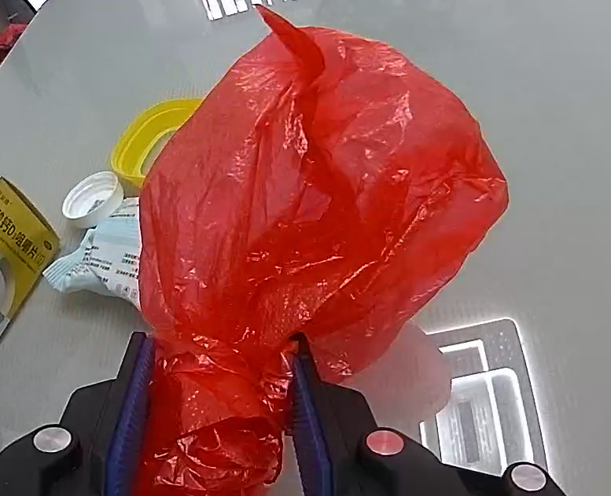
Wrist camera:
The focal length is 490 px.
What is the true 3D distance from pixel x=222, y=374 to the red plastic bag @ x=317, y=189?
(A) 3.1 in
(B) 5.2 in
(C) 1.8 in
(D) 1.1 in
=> (C)
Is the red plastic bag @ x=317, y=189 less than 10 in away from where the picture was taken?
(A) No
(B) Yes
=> (B)
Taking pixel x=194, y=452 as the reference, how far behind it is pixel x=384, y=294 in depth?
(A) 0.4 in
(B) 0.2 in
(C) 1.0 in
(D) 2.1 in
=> (C)
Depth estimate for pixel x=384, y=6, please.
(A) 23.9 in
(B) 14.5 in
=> (B)
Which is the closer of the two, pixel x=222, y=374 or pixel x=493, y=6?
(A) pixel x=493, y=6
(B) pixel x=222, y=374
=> (B)
